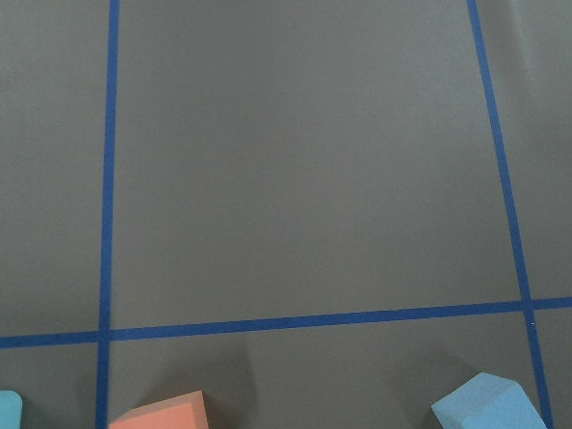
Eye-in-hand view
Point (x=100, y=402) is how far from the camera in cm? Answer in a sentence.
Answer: The depth is 39.2 cm.
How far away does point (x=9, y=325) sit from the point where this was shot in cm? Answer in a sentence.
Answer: I'd say 40.1 cm.
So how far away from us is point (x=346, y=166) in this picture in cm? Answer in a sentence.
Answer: It's 45.3 cm away.
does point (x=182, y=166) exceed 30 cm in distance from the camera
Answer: yes
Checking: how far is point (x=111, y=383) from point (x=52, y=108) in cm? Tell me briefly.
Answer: approx 27.3 cm
